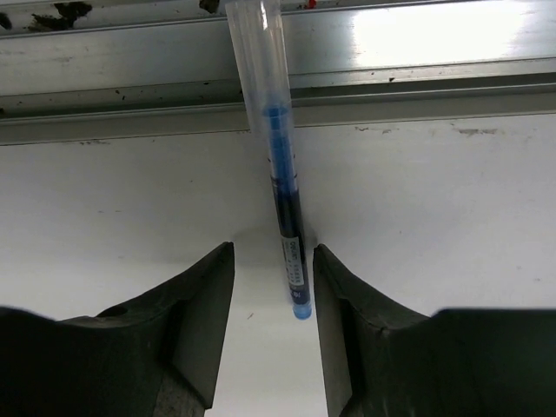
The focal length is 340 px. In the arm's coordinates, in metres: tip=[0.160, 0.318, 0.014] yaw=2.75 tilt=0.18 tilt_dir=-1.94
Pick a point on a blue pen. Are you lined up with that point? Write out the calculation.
Blue pen: at (254, 19)
Where the gripper would land: (272, 243)
Offset right in the picture ~ -0.003 m
Offset up in the picture ~ 0.089 m
Picture right, in the arm's axes = (cos(yaw), sin(yaw)) = (cos(2.75), sin(2.75)) = (-0.924, 0.382)
Picture up, in the arm's axes = (-sin(yaw), cos(yaw)) = (-0.382, -0.924)
Move = offset right * picture right + offset up * picture up = -0.003 * (-0.924, 0.382) + 0.089 * (-0.382, -0.924) = (-0.031, -0.083) m
Goal = tip + move = (0.160, 0.318) + (-0.031, -0.083) = (0.129, 0.235) m
Length of the move = sqrt((-0.031)**2 + (-0.083)**2) = 0.089 m
Lined up (within 0.02 m)? 0.089 >= 0.02, so no
